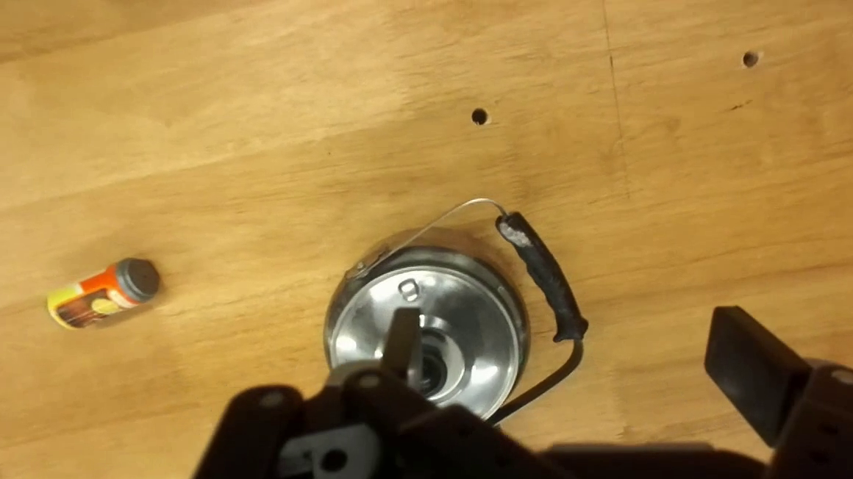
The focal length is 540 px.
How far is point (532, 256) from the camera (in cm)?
32.8
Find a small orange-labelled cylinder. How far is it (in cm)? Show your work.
Pixel: (104, 292)
Edge pixels: (95, 275), (113, 314)
Size in pixels = sqrt((113 - 95)**2 + (314 - 275)**2) = 43 px
True size ~ 2.5 cm
Distance from the camera = focal length * true size / size in pixels = 540 * 2.5 / 43 = 31.4 cm
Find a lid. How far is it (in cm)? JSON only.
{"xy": [470, 317], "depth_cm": 26.9}
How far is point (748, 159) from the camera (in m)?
0.329
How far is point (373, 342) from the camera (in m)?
0.272
